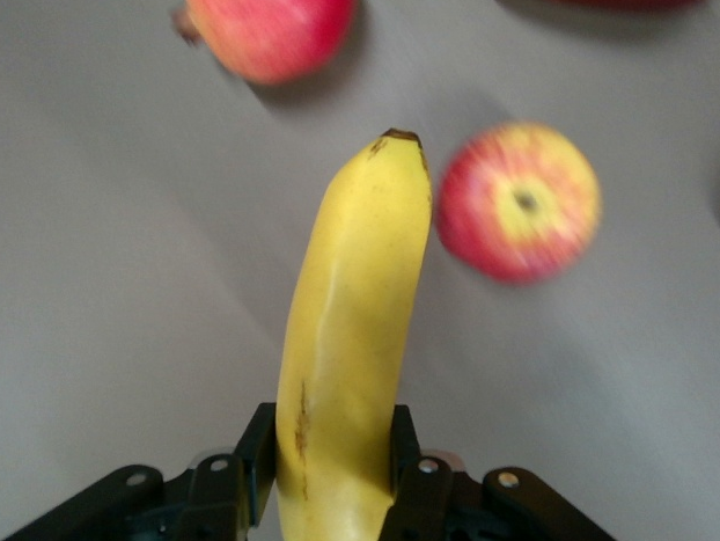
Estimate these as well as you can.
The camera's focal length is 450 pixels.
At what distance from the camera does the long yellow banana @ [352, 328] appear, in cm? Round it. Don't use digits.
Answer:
thirteen centimetres
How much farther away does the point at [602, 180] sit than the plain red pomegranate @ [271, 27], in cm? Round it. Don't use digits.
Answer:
six centimetres
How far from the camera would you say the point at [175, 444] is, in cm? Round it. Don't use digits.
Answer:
thirty-one centimetres
